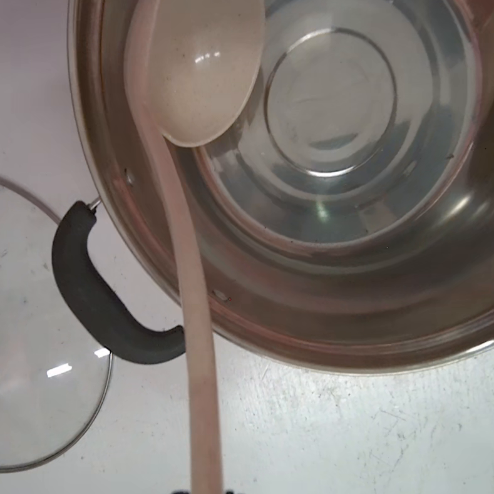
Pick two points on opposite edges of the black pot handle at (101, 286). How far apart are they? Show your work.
True span ≈ 7.8 cm
Edges: (57, 228), (160, 362)
Span in the image = √((160 - 57)² + (362 - 228)²) = 169 px
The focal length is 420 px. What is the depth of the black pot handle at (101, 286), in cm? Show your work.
Distance from the camera = focal length × true span / span in the image = 420 × 7.8 / 169 = 19.4 cm
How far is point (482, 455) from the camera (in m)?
0.335
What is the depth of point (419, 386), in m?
0.329
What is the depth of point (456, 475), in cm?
34.1
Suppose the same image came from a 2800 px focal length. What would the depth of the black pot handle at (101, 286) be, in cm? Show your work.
Distance from the camera = focal length × true span / span in the image = 2800 × 7.8 / 169 = 129.2 cm
